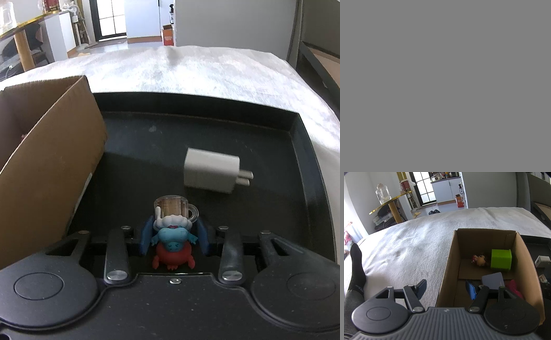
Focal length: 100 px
Input: How far is the small cartoon figurine at pixel (x=480, y=260) from me, looking through this camera in cm?
Output: 21.3
Input: Need depth of the green cube-shaped container at pixel (x=501, y=261) from the camera. [cm]
Output: 18.3
Input: How much farther off is the spot at pixel (x=438, y=208) than the bed at pixel (x=408, y=244) in cm?
Output: 180.9
